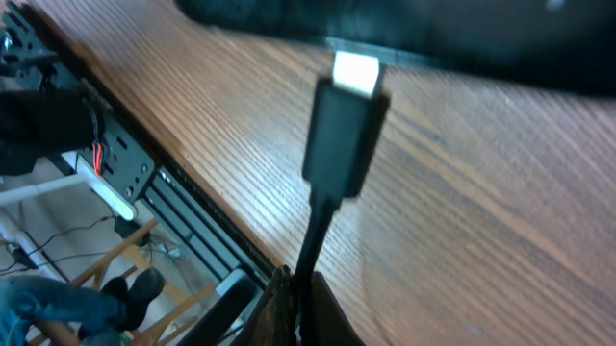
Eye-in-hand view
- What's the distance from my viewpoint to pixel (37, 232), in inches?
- approximately 86.0 in
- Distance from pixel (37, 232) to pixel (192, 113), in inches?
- approximately 103.6 in
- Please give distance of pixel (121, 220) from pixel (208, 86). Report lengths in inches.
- approximately 71.9 in
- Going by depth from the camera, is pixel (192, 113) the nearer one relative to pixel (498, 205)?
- no
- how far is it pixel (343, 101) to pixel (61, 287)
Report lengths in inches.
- approximately 51.3 in
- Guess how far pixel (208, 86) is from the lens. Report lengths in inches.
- approximately 11.6 in
